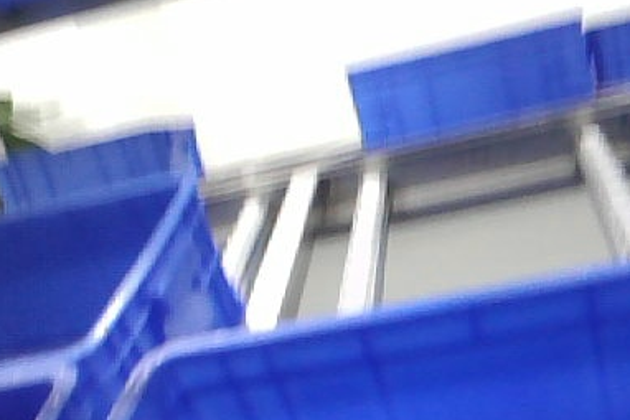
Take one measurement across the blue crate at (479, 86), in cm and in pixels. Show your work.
True size ≈ 41.1 cm
Opposite edges: (358, 113), (586, 62)
Apparent size = √((586 - 358)² + (113 - 62)²) = 234 px
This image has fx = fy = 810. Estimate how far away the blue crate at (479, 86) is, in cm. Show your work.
Depth = focal length × true size / apparent size = 810 × 41.1 / 234 = 142.3 cm
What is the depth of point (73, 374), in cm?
52.5
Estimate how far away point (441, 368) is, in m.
0.508
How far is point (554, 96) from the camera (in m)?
1.441
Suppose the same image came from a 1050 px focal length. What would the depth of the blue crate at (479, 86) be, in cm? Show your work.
Depth = focal length × true size / apparent size = 1050 × 41.1 / 234 = 184.4 cm
